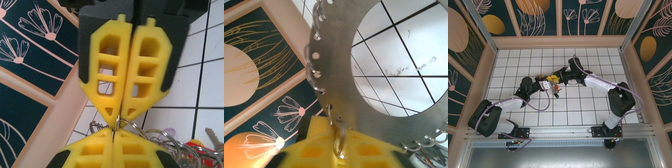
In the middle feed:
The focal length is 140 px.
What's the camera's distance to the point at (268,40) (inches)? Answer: approx. 23.1 inches
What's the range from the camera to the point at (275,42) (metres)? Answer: approx. 0.596 metres
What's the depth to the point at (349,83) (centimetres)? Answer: approx. 10.5 centimetres
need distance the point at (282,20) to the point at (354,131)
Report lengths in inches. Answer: approx. 25.4 inches
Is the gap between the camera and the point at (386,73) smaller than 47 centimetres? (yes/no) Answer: yes
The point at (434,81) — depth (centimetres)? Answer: approx. 22.1 centimetres
